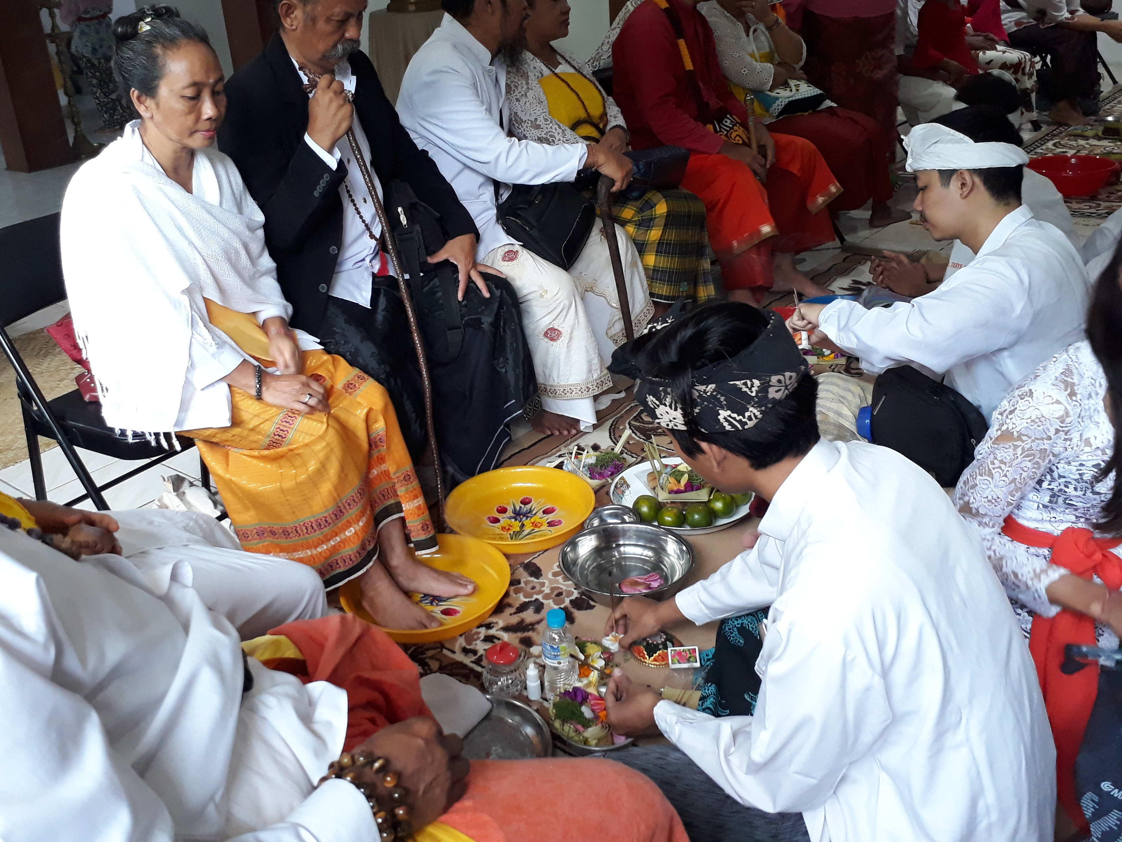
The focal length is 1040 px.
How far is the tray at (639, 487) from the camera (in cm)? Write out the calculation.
Endpoints: (626, 470), (738, 520)
Actual size: about 28.6 cm
Size in pixels = sqrt((738 - 626)^2 + (520 - 470)^2) = 123 px
Depth = focal length * actual size / size in pixels = 1040 * 28.6 / 123 = 241.8 cm
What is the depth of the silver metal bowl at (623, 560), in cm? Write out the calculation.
Endpoints: (566, 575), (689, 544)
Actual size: about 25.9 cm
Size in pixels = sqrt((689 - 566)^2 + (575 - 544)^2) = 127 px
Depth = focal length * actual size / size in pixels = 1040 * 25.9 / 127 = 212.1 cm
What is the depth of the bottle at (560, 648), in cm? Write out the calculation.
Endpoints: (550, 609), (554, 699)
Actual size: about 16.0 cm
Size in pixels = sqrt((554 - 550)^2 + (699 - 609)^2) = 90 px
Depth = focal length * actual size / size in pixels = 1040 * 16.0 / 90 = 184.9 cm
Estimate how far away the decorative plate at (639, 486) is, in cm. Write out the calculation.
Endpoints: (623, 471), (738, 520)
Actual size: about 29.0 cm
Size in pixels = sqrt((738 - 623)^2 + (520 - 471)^2) = 125 px
Depth = focal length * actual size / size in pixels = 1040 * 29.0 / 125 = 241.3 cm
